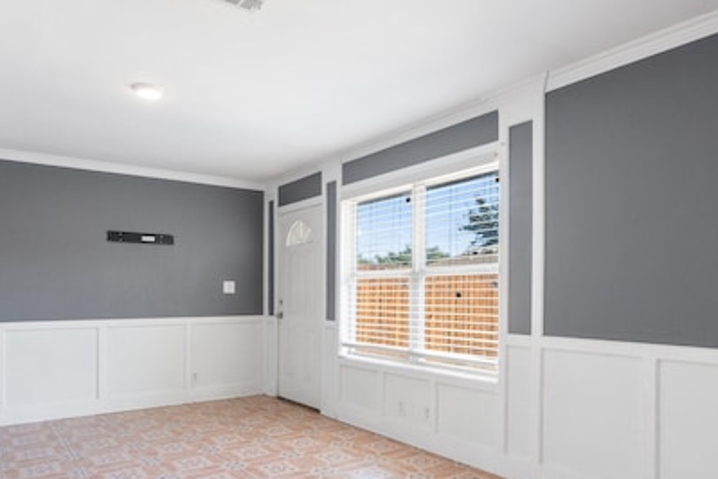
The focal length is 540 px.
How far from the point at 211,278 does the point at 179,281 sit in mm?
383

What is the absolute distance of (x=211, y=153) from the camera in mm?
5355

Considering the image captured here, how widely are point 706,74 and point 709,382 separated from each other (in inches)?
60.2

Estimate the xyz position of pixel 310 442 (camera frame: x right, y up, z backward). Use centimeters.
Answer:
(-41, -170, -436)

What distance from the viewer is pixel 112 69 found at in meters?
3.39

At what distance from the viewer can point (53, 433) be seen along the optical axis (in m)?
4.56

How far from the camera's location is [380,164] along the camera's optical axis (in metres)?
4.89

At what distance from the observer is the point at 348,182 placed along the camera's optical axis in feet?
17.3

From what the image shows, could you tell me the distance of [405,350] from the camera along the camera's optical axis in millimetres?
4558

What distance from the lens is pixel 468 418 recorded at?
3.83m

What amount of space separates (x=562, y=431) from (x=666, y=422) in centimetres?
61

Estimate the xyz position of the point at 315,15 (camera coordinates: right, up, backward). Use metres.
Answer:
(-0.22, 1.09, -2.79)

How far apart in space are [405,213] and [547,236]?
148cm

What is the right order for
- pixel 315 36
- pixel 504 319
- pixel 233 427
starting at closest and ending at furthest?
pixel 315 36, pixel 504 319, pixel 233 427

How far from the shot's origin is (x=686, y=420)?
9.01ft

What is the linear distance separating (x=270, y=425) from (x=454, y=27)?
3.67 meters

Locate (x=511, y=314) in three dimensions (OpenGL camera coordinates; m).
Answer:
(1.02, -0.51, -3.61)

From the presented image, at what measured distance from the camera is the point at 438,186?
4431 millimetres

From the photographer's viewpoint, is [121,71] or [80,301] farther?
[80,301]

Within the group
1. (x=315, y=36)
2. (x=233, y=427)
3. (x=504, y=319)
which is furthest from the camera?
(x=233, y=427)

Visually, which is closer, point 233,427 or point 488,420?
point 488,420

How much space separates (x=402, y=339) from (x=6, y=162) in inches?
161
